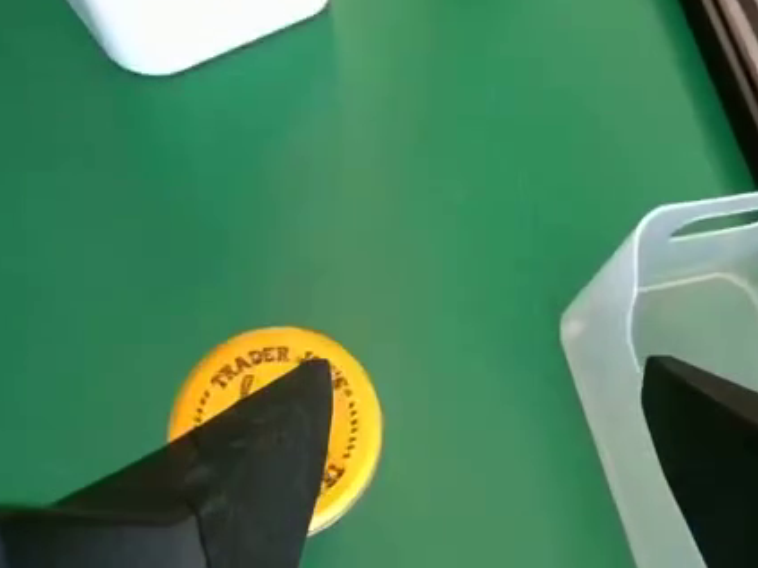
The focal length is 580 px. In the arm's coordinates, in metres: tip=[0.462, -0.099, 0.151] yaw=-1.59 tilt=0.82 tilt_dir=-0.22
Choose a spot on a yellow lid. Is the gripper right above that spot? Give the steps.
Yellow lid: at (352, 423)
Going straight down, the gripper lands at: (376, 483)
Error right in the image ~ -0.021 m
Error up in the image ~ 0.000 m
Image right, in the arm's axes = (cos(yaw), sin(yaw)) = (cos(-1.59), sin(-1.59)) = (-0.019, -1.000)
Image up, in the arm's axes = (-sin(yaw), cos(yaw)) = (1.000, -0.019)
Move = error right * image right + error up * image up = -0.021 * (-0.019, -1.000) + 0.000 * (1.000, -0.019) = (0.000, 0.021) m
Goal = tip + move = (0.462, -0.099) + (0.000, 0.021) = (0.462, -0.078) m
Distance to move = sqrt(0.000**2 + 0.021**2) = 0.021 m
Lined up (within 0.02 m)? 0.021 >= 0.02, so no
